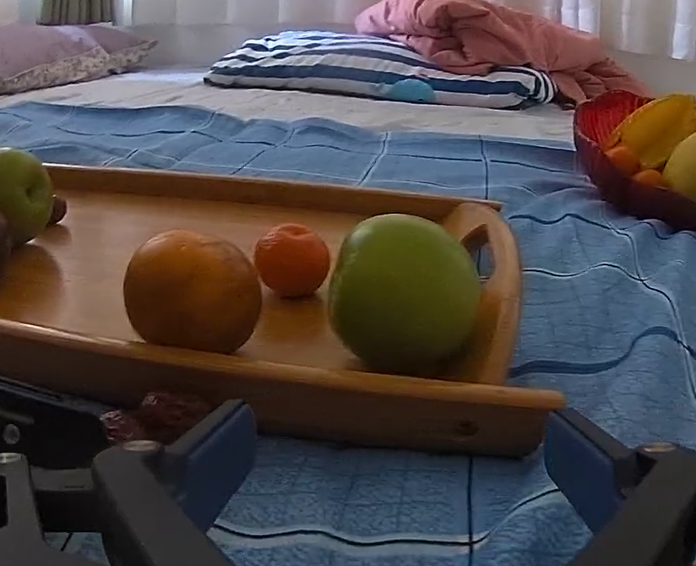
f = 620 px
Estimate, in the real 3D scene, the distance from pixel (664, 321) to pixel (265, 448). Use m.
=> Approximately 0.192 m
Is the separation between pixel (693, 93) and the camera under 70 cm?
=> Nope
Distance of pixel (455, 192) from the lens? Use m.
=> Approximately 0.535 m
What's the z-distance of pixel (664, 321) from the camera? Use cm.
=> Approximately 27.2 cm
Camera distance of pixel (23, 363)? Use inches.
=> Approximately 8.8 in
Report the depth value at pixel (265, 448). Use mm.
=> Approximately 210 mm
